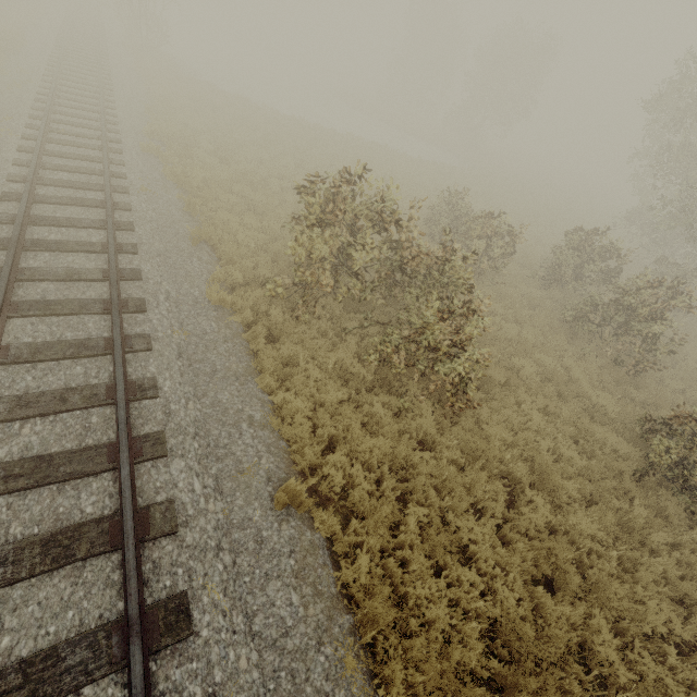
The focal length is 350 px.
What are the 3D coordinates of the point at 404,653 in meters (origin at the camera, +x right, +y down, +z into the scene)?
(0.69, 3.74, 4.27)

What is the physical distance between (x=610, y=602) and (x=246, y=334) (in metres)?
7.64

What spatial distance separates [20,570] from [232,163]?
14.9 meters

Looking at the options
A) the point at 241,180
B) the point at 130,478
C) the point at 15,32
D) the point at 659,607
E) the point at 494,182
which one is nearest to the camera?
the point at 130,478

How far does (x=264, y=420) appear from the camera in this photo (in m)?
5.84

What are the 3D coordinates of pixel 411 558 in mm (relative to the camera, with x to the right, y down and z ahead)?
(937, 3137, 5215)

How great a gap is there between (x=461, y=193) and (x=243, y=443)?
1383 cm

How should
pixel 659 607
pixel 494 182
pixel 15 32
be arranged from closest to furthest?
pixel 659 607 → pixel 15 32 → pixel 494 182

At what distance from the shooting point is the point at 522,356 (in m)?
9.63

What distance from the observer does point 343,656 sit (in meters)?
3.91

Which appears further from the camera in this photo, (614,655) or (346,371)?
(346,371)

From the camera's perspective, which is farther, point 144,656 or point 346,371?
point 346,371

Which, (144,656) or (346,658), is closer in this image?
(144,656)

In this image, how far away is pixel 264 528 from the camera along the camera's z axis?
4.58m

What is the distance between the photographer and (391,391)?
7.52 meters

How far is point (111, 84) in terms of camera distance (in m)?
16.5

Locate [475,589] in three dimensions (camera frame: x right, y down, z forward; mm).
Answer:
(1816, 3453, 4988)

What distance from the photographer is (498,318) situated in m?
11.0

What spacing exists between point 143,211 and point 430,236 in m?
10.1
